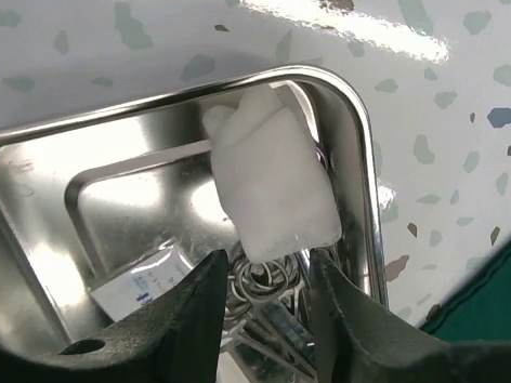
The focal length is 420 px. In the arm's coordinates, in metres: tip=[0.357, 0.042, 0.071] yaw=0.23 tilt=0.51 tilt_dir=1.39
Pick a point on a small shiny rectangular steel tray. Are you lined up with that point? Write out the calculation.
Small shiny rectangular steel tray: pixel (51, 203)
Spot straight below the gripper: (252, 206)
Error right in the picture ≈ -0.086 m
Error up in the picture ≈ 0.002 m
Picture right, in the arm's axes = (cos(yaw), sin(yaw)) = (cos(0.23), sin(0.23)) = (0.974, 0.228)
Picture up, in the arm's axes = (-sin(yaw), cos(yaw)) = (-0.228, 0.974)
Move = error right × picture right + error up × picture up = -0.086 × (0.974, 0.228) + 0.002 × (-0.228, 0.974) = (-0.084, -0.018) m
Goal = tip + move = (0.357, 0.042) + (-0.084, -0.018) = (0.273, 0.024) m
Length of the move = √((-0.084)² + (-0.018)²) = 0.086 m
Lined up (within 0.02 m)? 0.086 ≥ 0.02, so no
